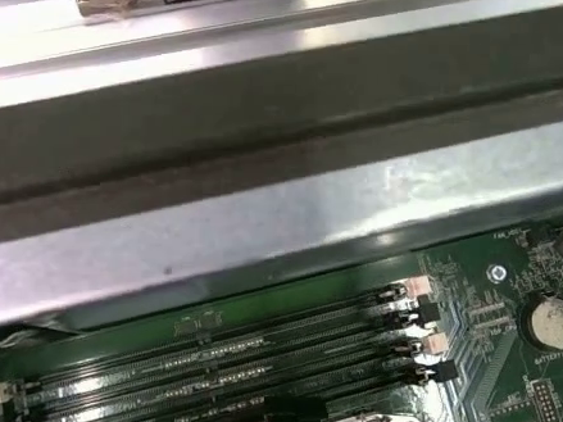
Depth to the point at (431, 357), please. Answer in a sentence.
The estimated depth of the point at (431, 357) from the camera is 18.3 cm.

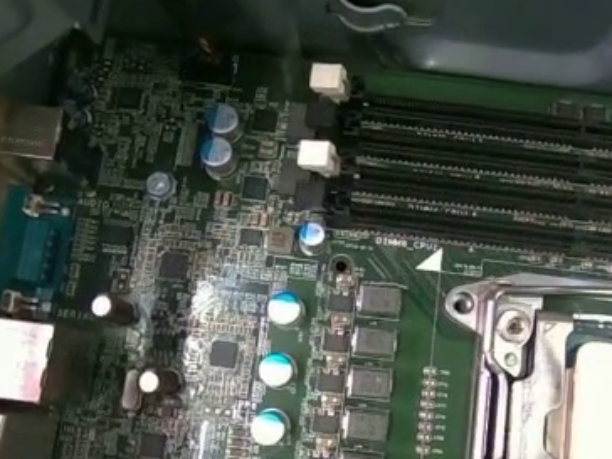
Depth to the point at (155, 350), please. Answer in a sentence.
The estimated depth of the point at (155, 350) from the camera is 17.4 cm.

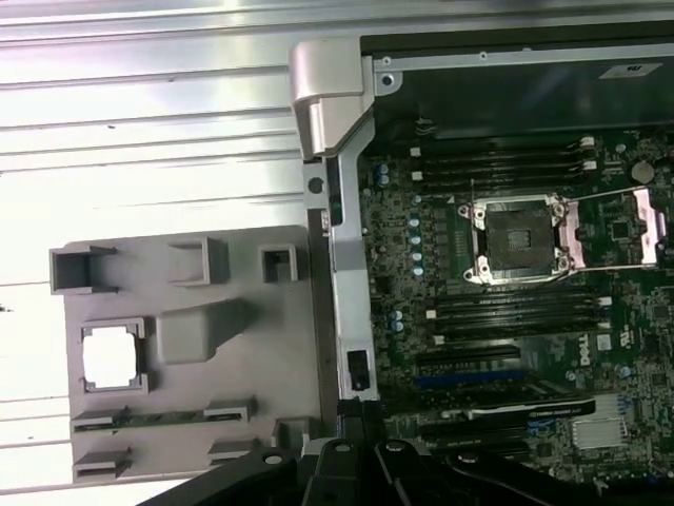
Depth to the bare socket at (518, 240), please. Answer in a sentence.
The estimated depth of the bare socket at (518, 240) from the camera is 36.0 cm.

